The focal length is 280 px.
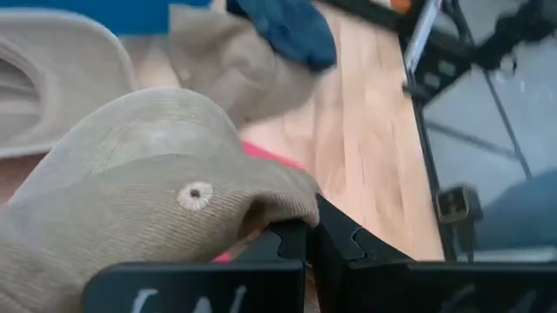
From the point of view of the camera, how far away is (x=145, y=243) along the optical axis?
0.073 meters

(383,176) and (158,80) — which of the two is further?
(383,176)

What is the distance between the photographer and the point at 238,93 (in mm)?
354

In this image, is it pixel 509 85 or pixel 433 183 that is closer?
pixel 433 183

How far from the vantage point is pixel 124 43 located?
376mm

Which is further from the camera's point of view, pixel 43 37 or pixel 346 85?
pixel 346 85

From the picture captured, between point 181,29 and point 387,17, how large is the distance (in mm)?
484

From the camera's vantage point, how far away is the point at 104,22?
344 millimetres

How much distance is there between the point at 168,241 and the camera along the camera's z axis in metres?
0.074

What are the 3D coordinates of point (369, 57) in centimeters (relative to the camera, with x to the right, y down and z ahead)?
(17.7, -20.3, 56.0)

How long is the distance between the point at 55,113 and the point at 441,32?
78.8cm

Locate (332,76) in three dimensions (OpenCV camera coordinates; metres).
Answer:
(0.089, -0.144, 0.491)

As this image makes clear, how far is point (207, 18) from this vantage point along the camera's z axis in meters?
0.368

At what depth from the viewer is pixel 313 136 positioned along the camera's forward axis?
41.1 centimetres

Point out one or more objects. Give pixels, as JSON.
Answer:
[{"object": "top button", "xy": [196, 196]}, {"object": "crown", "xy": [149, 191]}]

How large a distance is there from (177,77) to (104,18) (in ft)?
0.341

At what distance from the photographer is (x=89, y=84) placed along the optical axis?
293mm

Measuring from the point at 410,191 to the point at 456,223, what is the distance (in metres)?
0.073
